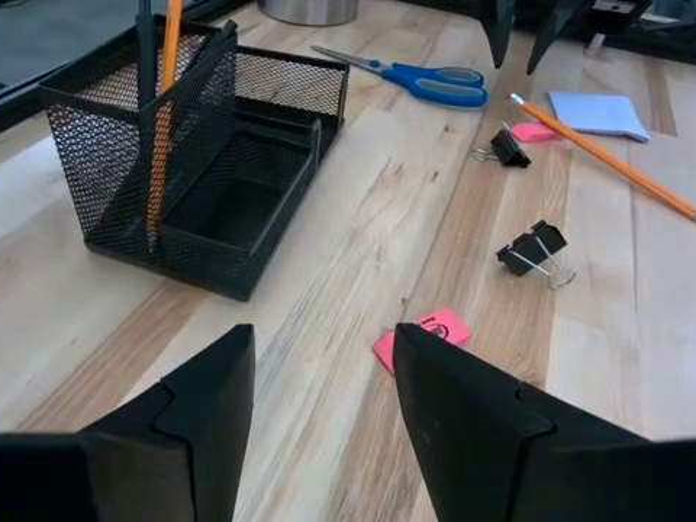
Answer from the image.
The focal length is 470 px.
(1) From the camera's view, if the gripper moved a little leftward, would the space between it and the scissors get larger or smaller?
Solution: Larger.
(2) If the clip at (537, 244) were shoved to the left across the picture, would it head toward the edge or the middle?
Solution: The middle.
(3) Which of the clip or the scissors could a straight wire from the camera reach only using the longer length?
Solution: The scissors.
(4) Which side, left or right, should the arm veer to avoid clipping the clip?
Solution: Left.
